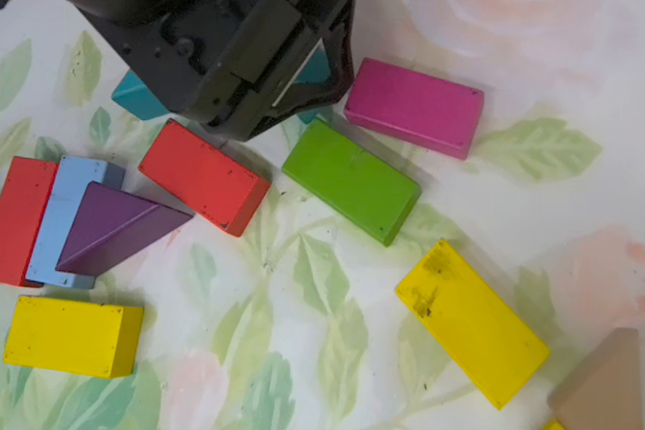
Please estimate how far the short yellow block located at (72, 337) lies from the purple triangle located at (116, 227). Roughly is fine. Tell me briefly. ~54 millimeters
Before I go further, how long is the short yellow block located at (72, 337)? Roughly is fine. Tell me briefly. Somewhere around 62 millimeters.
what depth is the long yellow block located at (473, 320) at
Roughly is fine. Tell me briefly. It's roughly 210 millimeters from the lens.
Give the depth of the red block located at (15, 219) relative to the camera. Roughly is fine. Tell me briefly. It's about 264 millimeters away.
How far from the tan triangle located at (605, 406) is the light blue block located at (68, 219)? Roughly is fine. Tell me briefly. I'd say 249 millimeters.
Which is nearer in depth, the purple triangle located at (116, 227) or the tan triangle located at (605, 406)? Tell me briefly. The nearer one is the tan triangle.
